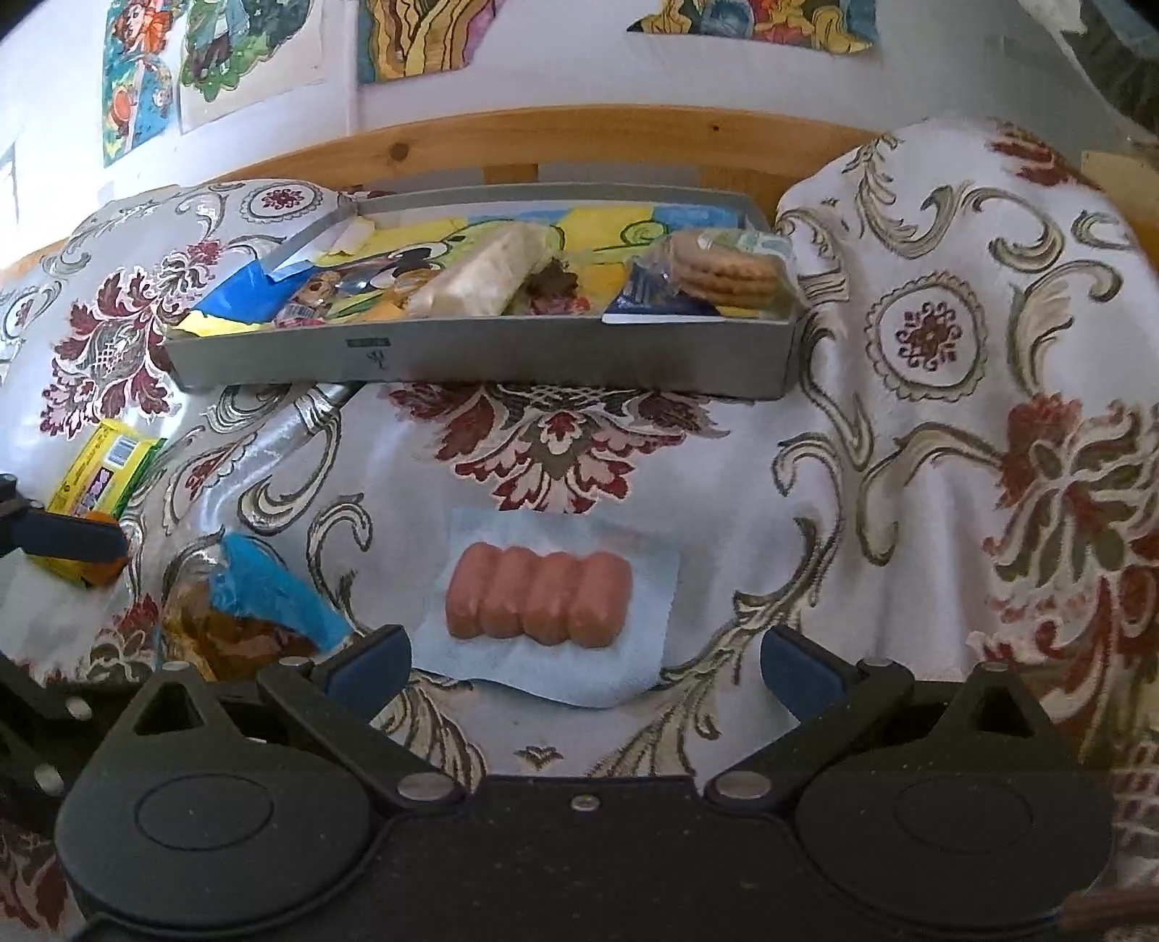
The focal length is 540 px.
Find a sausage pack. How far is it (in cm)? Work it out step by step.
Pixel: (553, 606)
Edge pixels: (527, 692), (567, 514)
Apparent size = √((567 − 527)² + (692 − 514)²) = 182 px
Actual size ≈ 6.2 cm
Depth = focal length × actual size ÷ apparent size = 540 × 6.2 ÷ 182 = 18.4 cm
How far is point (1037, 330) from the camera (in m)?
0.137
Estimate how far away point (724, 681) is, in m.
0.155
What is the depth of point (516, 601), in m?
0.173
